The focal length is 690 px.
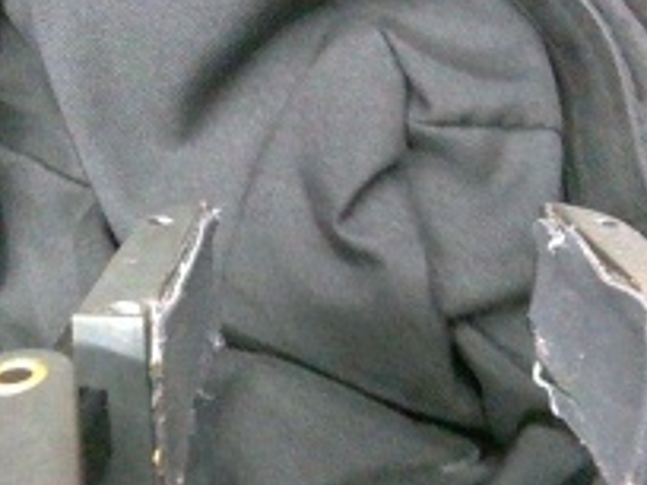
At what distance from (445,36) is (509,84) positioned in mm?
17

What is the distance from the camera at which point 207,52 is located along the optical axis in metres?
0.139

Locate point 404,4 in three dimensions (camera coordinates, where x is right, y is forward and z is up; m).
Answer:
(0.017, 0.144, 0.051)

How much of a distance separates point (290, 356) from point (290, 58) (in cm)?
6.3

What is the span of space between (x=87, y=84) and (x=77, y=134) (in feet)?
0.037

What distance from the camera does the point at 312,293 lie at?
131 mm

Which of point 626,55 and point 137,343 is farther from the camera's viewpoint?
point 626,55

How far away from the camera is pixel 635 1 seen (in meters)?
0.133

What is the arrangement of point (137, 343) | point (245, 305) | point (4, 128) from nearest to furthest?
1. point (137, 343)
2. point (245, 305)
3. point (4, 128)

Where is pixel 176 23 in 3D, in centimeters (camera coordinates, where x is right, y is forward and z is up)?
(-3.0, 13.8, 4.5)

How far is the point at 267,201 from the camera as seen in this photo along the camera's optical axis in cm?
13.4

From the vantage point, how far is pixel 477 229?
11.9cm

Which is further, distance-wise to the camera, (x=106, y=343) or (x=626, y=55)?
(x=626, y=55)

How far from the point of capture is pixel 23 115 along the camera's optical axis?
0.152 metres

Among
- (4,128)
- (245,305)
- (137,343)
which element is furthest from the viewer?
(4,128)

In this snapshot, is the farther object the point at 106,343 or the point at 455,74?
the point at 455,74

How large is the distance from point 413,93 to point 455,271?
0.042m

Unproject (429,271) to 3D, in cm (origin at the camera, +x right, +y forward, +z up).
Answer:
(1.8, 11.7, -0.5)

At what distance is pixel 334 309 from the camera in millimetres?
125

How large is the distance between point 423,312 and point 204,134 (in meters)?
0.055

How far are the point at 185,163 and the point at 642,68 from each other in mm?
89

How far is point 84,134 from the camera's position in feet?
0.428

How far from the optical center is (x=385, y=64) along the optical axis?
140mm
